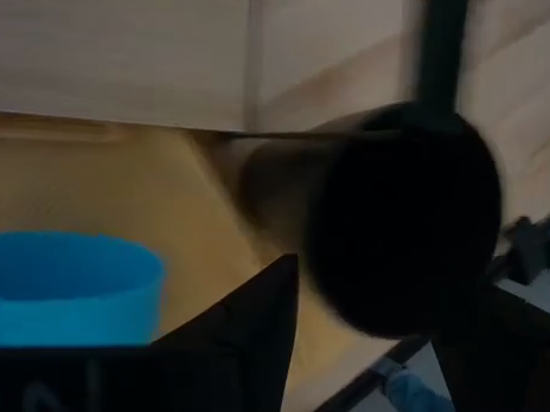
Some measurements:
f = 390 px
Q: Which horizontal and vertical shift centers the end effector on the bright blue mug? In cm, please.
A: 10.9 to the left / 1.7 down
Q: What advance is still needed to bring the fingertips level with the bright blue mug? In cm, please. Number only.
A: 1.2
